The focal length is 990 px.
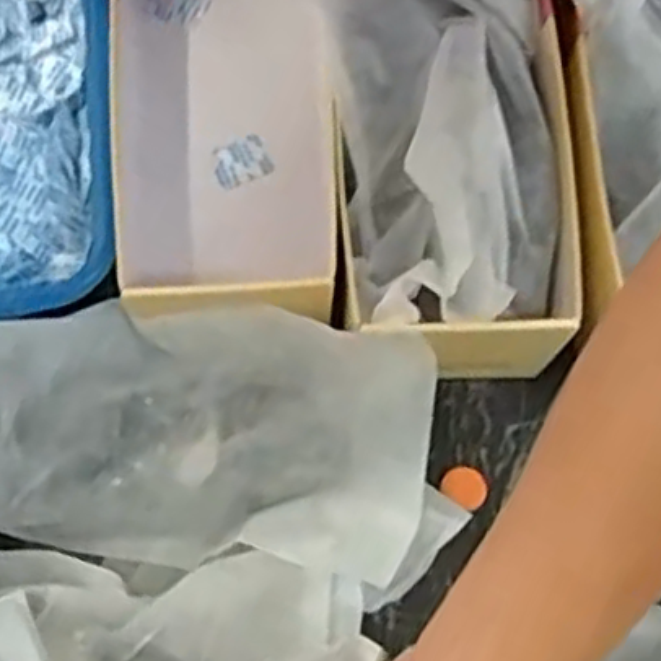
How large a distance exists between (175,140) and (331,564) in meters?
0.31

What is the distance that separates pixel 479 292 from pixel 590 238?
0.07 metres

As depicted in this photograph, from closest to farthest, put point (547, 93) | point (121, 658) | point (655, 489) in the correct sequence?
1. point (655, 489)
2. point (121, 658)
3. point (547, 93)

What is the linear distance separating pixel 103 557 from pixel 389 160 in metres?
0.29

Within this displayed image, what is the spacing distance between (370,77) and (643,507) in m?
0.31

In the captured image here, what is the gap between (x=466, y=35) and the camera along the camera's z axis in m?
0.58

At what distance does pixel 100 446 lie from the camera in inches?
21.39

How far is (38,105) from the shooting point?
64.2 centimetres

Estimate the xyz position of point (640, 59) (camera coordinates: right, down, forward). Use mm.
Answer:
(173, -152, 593)

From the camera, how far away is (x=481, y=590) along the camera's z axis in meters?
0.39

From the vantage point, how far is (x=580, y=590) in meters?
0.36

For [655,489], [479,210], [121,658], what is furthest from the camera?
[479,210]

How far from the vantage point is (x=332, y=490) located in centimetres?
55.0

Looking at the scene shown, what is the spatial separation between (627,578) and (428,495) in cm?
21.4

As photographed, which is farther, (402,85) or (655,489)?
(402,85)

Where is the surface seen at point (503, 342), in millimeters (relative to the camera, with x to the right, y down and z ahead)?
(97, 8, 574)

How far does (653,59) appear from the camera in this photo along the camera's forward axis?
592 millimetres

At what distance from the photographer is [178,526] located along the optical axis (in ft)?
1.76

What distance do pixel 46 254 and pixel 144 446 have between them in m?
0.14

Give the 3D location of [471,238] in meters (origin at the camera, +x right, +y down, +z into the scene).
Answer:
(0.072, -0.047, 0.527)

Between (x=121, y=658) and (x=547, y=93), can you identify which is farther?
(x=547, y=93)

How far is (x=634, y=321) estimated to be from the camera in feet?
1.18

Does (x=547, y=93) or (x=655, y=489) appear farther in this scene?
(x=547, y=93)
